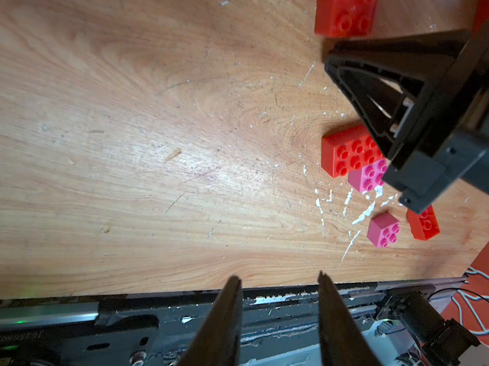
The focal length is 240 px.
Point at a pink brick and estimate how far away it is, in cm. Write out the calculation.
Position in the image: (383, 231)
Endpoints: (368, 237), (398, 223)
Span in the image = √((398 - 368)² + (237 - 223)²) = 33 px
Real span ≈ 4.2 cm
Depth = focal length · real span / span in the image = 240 · 4.2 / 33 = 30.5 cm
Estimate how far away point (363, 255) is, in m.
0.341
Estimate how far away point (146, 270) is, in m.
0.193
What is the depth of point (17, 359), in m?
0.165
